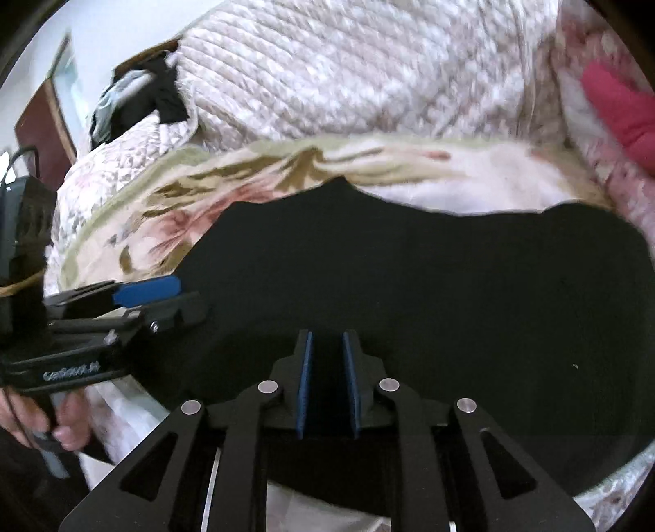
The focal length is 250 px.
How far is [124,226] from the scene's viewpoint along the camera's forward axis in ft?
0.99

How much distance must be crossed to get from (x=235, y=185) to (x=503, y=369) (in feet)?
1.34

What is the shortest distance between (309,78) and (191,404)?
54.5 centimetres

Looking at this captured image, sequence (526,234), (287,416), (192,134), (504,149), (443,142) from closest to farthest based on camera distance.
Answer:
(287,416) < (526,234) < (504,149) < (443,142) < (192,134)

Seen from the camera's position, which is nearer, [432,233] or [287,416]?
[287,416]

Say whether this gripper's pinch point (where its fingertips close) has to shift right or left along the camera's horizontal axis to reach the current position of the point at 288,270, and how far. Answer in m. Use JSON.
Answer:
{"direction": "left", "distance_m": 0.026}

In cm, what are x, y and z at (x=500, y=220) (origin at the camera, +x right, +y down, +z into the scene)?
(12.4, -3.8, 14.4)

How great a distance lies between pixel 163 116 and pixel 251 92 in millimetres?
257

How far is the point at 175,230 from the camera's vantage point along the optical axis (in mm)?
318

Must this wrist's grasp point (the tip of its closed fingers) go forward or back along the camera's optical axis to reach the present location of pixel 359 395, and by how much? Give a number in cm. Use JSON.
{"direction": "back", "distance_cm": 5.6}

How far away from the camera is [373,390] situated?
0.249 feet

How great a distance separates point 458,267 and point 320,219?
0.11 metres

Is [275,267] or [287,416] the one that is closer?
[287,416]

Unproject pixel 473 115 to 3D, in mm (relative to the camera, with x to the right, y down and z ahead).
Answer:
(267, -287, 327)

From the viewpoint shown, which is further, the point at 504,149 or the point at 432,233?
the point at 504,149

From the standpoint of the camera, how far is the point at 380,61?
328 millimetres

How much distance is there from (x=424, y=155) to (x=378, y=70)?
22.2cm

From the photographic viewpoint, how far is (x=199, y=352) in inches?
5.25

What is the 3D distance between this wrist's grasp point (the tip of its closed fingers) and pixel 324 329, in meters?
0.008

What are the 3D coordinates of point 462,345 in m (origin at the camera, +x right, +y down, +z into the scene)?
(0.066, 0.034, 0.106)

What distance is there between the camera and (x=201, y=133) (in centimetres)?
52.3

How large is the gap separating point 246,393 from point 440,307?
0.10m

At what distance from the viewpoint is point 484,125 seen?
331 mm

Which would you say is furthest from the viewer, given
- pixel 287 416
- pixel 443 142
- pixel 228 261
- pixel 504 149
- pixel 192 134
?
pixel 192 134

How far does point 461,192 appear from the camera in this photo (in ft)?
0.70

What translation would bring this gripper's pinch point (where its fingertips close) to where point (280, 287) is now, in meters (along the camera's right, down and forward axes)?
(-0.030, -0.028, 0.027)

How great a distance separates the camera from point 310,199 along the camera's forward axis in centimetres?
21.7
